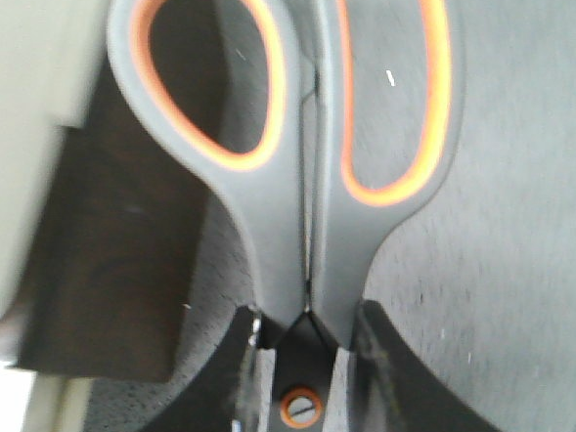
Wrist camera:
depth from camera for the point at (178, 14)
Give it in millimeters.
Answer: 245 millimeters
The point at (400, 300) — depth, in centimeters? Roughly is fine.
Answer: 36 centimeters
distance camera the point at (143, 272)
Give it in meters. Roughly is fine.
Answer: 0.24 meters
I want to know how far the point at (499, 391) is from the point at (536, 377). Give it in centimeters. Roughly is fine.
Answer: 3 centimeters
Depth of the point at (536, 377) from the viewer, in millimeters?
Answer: 339 millimeters
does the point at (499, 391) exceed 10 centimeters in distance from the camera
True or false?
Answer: true
